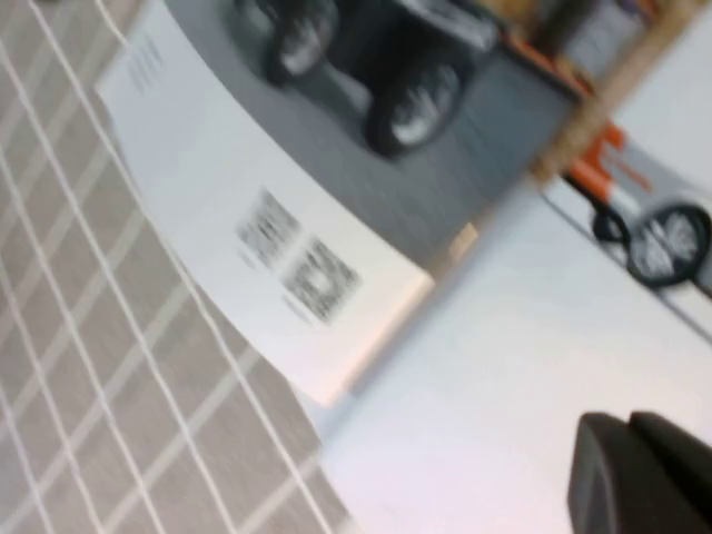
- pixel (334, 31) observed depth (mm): 213
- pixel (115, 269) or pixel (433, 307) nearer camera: pixel (433, 307)
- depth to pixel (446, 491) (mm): 203
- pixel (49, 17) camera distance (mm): 381
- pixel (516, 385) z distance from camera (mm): 190
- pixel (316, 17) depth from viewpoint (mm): 217
